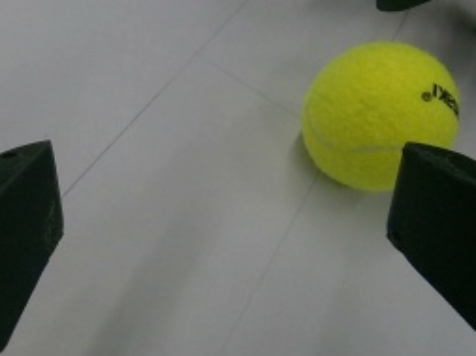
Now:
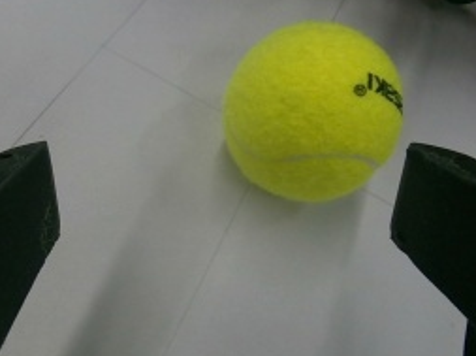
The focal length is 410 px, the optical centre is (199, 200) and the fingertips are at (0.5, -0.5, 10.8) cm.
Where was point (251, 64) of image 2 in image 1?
[333, 72]
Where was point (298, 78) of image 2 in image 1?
[375, 84]
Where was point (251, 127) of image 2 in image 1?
[332, 122]
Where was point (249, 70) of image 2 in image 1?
[332, 77]
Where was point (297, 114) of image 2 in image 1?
[374, 113]
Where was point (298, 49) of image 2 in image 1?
[376, 62]
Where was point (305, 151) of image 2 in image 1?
[378, 143]
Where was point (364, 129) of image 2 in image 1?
[427, 128]
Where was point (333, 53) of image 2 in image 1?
[405, 66]
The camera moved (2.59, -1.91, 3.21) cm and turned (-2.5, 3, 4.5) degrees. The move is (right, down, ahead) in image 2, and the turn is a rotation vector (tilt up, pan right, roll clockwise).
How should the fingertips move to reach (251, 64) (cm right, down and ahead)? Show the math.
Same point in image 1: (333, 72)
Lens distortion: small
With the camera's turn undone = (333, 72) rotated by (2.5, -3, -4.5) degrees = (300, 45)
Shift in x = 300 - 251 = 49 px
Pixels from centre = 300 - 199 = 101 px
Depth = (focal length * move right - pixels from centre * move ahead) / shift = (410 * 2.59 - 101 * 3.21) / 49 = (1061.9 - 324.21) / 49 = 737.69 / 49 = 15.1 cm
Right of the camera = (x - centre x) * depth / focal length = (251 - 199) * 15.1 / 410 = 1.9 cm
Down from the camera = (y - centre y) * depth / focal length = (64 - 200) * 15.1 / 410 = -5.0 cm
From the fingertips = (right, down, depth) - fingertips = (1.9, -5.0, 15.1) - (0.5, -0.5, 10.8) = (1.4, -4.5, 4.3) cm
Between the fingers? no
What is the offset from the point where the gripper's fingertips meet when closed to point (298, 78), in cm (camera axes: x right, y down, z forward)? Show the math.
Same point in image 1: (375, 84)
Lens distortion: small
With the camera's turn undone = (375, 84) rotated by (2.5, -3, -4.5) degrees = (342, 54)
Shift in x = 342 - 298 = 44 px
Pixels from centre = 342 - 199 = 143 px
Depth = (focal length * move right - pixels from centre * move ahead) / shift = (410 * 2.59 - 143 * 3.21) / 44 = (1061.9 - 459.03) / 44 = 602.87 / 44 = 13.7 cm
Right of the camera = (x - centre x) * depth / focal length = (298 - 199) * 13.7 / 410 = 3.3 cm
Down from the camera = (y - centre y) * depth / focal length = (78 - 200) * 13.7 / 410 = -4.1 cm
From the fingertips = (right, down, depth) - fingertips = (3.3, -4.1, 13.7) - (0.5, -0.5, 10.8) = (2.8, -3.6, 2.9) cm
Between the fingers? no
